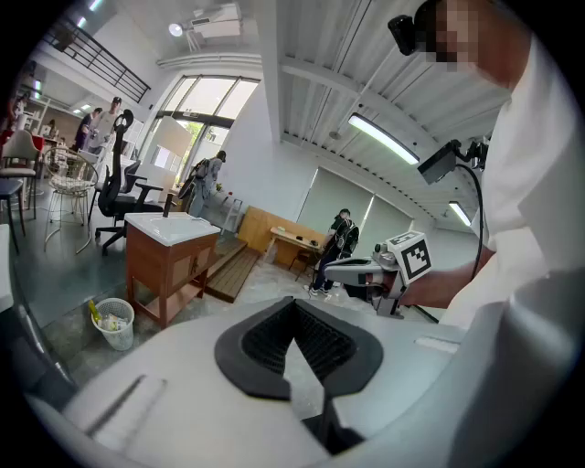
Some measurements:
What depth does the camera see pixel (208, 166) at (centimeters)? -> 200
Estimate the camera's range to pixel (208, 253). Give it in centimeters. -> 109
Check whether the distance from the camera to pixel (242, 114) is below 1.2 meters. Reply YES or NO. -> NO.
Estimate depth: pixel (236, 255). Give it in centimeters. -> 232
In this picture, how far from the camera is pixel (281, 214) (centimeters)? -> 326
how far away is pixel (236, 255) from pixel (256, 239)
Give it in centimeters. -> 89
